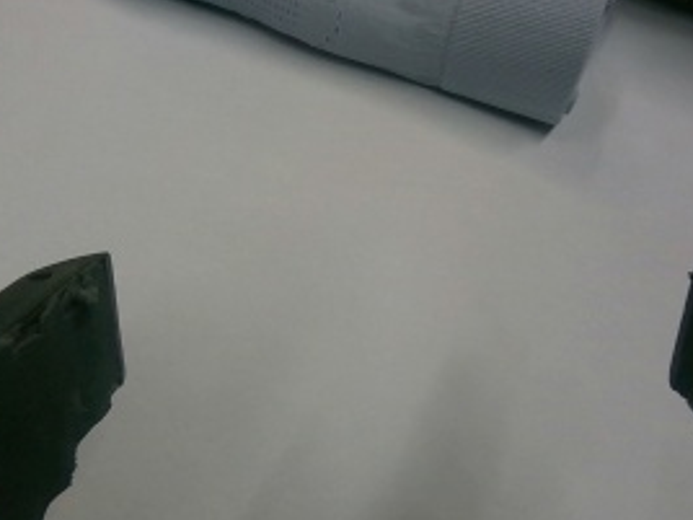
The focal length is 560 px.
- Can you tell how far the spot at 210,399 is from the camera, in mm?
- 148 millimeters or so.
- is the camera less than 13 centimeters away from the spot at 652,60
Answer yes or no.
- no
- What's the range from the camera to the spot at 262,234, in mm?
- Roughly 186 millimeters.
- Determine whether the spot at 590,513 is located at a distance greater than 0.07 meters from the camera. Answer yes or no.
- yes
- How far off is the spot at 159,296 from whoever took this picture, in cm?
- Maybe 16.6 centimeters.
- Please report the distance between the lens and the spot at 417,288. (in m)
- It's roughly 0.181 meters from the lens.
